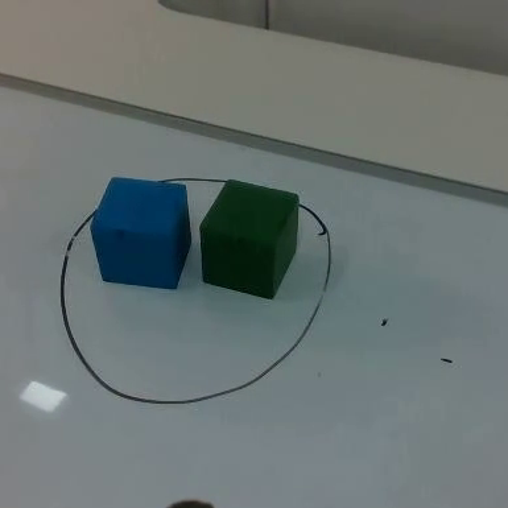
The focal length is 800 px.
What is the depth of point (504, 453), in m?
0.438
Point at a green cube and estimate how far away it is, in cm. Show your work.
Position in the image: (248, 227)
Edges: (236, 290), (259, 186)
Size in pixels = √((259 - 236)² + (290 - 186)²) = 107 px
Actual size ≈ 6.7 cm
Depth = focal length · actual size / size in pixels = 800 · 6.7 / 107 = 50.1 cm
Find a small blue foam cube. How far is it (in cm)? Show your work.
Position in the image: (140, 221)
Edges: (135, 283), (146, 181)
Size in pixels = √((146 - 135)² + (283 - 181)²) = 103 px
Actual size ≈ 6.5 cm
Depth = focal length · actual size / size in pixels = 800 · 6.5 / 103 = 50.5 cm
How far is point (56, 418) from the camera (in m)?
0.455
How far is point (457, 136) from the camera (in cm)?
63.8
